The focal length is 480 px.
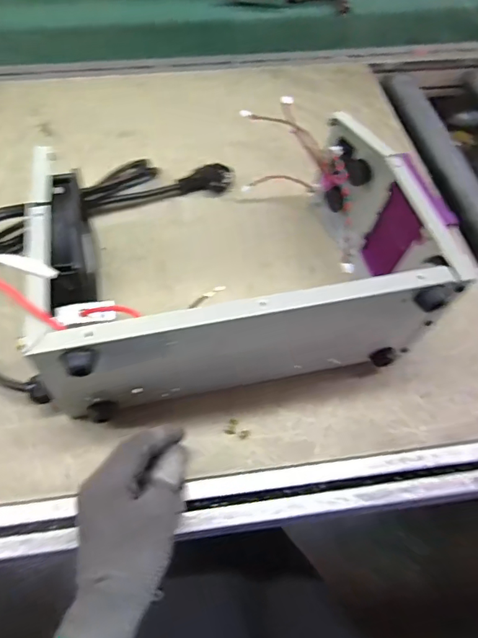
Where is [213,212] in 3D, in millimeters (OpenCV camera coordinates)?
(-33, -136, 586)

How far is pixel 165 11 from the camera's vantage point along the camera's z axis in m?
0.79

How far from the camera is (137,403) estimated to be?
0.46 m

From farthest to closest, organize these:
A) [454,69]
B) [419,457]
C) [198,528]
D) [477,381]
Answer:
1. [454,69]
2. [477,381]
3. [419,457]
4. [198,528]

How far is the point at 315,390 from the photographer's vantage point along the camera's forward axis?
1.646ft

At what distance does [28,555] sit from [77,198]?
305 mm

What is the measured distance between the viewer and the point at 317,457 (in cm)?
46.9

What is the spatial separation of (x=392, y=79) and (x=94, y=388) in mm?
694

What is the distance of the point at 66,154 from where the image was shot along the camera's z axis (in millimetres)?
629

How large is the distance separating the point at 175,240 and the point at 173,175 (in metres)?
0.10

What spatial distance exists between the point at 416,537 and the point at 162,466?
3.270 feet

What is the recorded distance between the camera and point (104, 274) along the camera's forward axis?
0.52 meters

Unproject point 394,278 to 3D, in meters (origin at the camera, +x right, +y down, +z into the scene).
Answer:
(0.124, -0.036, 0.396)

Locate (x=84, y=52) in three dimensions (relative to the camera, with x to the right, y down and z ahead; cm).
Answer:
(-30.6, -52.7, 86.1)

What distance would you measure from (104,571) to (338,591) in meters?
1.00

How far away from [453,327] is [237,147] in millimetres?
372

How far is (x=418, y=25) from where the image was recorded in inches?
38.21

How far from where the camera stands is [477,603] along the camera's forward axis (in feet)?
3.69

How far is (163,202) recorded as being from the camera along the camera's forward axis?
0.59 m

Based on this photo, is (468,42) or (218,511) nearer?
(218,511)

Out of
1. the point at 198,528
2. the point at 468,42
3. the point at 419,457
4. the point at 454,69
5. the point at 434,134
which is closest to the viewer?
the point at 198,528

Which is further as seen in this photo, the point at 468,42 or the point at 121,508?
the point at 468,42

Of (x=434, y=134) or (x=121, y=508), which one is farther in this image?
(x=434, y=134)
